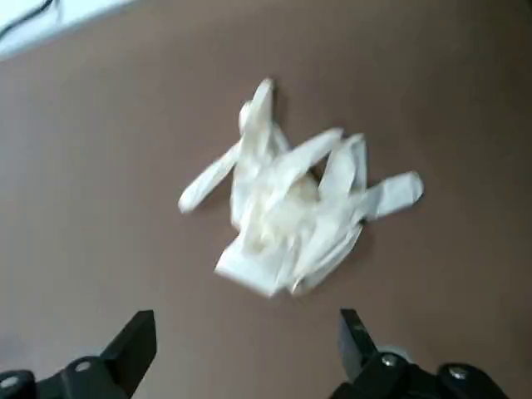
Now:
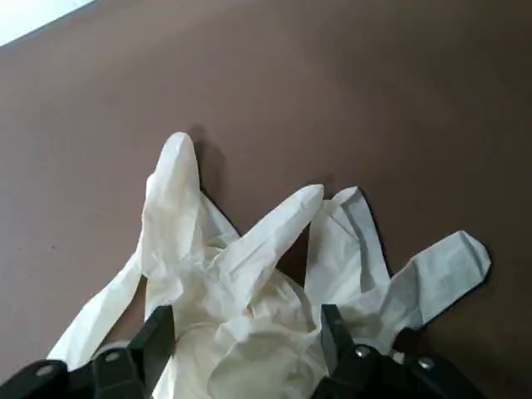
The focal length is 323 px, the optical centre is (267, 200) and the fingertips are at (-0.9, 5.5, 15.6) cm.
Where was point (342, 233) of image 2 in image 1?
[347, 159]
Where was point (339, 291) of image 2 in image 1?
[339, 189]
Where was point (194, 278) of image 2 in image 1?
[263, 168]
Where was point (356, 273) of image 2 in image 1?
[349, 182]
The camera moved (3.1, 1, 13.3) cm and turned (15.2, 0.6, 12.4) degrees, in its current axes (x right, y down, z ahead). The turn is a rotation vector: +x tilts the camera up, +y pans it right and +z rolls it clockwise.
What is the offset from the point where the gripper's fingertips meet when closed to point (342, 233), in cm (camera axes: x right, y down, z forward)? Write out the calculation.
Same point in image 1: (347, 159)
Lens distortion: small
Corrected for the turn = (347, 159) rotated by (-15.2, -0.6, -12.4) degrees = (342, 229)
Disparity in y = 229 − 233 = -4 px, too small to triangulate
Depth ≈ 16.7 cm
Right of the camera = (x − centre x) × depth / focal length = (342 − 267) × 16.7 / 323 = 3.9 cm
Down from the camera = (y − centre y) × depth / focal length = (233 − 200) × 16.7 / 323 = 1.7 cm
Offset = (right, down, depth) − fingertips = (3.9, 1.7, 16.7) − (-0.9, 5.5, 15.6) = (4.8, -3.8, 1.1) cm
Would closing now pinch that exact spot? no
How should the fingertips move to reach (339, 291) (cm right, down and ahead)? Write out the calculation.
Same point in image 1: (339, 189)
Lens distortion: small
Corrected for the turn = (339, 189) rotated by (-15.2, -0.6, -12.4) degrees = (342, 260)
Disparity in y = 260 − 291 = -31 px
Pixels from centre = 260 − 200 = 60 px
Depth = (focal length × move down − pixels from centre × move ahead) / disparity = (323 × 1 − 60 × 13.3) / (-31) = (323 − 798) / (-31) = -475 / (-31) = 15.3 cm
Right of the camera = (x − centre x) × depth / focal length = (339 − 267) × 15.3 / 323 = 3.4 cm
Down from the camera = (y − centre y) × depth / focal length = (291 − 200) × 15.3 / 323 = 4.3 cm
Offset = (right, down, depth) − fingertips = (3.4, 4.3, 15.3) − (-0.9, 5.5, 15.6) = (4.3, -1.2, -0.3) cm
Would closing now pinch that exact spot? maybe
